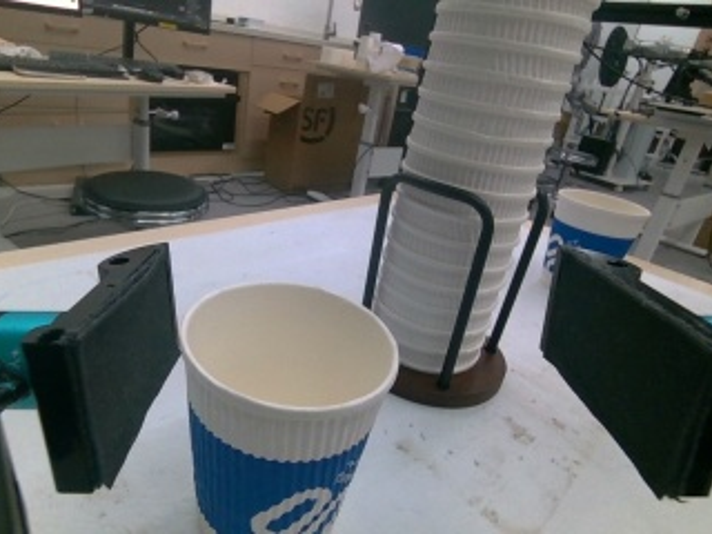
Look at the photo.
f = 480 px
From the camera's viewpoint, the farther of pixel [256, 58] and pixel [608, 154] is pixel [608, 154].
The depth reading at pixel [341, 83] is 2.65 meters.
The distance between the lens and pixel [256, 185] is 2.82 meters.
